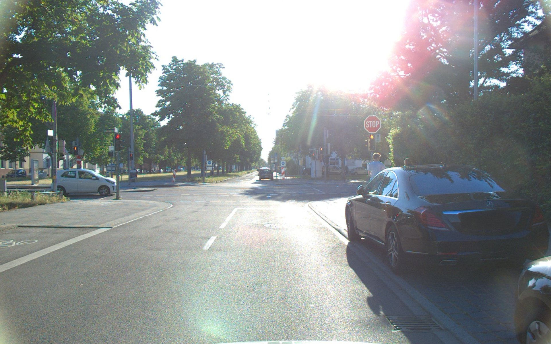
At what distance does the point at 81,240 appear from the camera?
29.2 ft

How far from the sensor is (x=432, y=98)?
2020 centimetres

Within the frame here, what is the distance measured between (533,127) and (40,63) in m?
14.2

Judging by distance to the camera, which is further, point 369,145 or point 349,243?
point 369,145

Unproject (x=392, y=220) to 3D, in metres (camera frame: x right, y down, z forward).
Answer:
(1.71, 0.74, 7.09)

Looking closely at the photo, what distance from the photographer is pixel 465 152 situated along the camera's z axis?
1367cm

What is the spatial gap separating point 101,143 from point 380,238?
78.5m

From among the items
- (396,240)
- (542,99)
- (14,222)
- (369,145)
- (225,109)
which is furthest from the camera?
(225,109)

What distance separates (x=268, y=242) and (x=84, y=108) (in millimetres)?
71440

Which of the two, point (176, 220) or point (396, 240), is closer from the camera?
point (396, 240)

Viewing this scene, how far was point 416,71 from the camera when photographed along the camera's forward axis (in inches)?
715

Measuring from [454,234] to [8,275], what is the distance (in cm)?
583

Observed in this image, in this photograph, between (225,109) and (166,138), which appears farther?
(225,109)

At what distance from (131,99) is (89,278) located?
4511 centimetres

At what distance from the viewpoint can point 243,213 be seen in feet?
50.5

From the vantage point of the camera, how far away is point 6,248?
8.01 m

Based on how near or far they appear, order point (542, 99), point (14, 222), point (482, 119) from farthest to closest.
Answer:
point (482, 119)
point (14, 222)
point (542, 99)

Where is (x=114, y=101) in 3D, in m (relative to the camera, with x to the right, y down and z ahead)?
(-6.00, -2.32, 16.76)

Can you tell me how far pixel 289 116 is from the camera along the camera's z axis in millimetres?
72033

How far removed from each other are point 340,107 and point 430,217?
4269 cm

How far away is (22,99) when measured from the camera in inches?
751

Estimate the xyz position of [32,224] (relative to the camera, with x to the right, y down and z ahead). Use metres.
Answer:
(-5.99, 1.28, 11.21)

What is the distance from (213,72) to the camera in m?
63.4
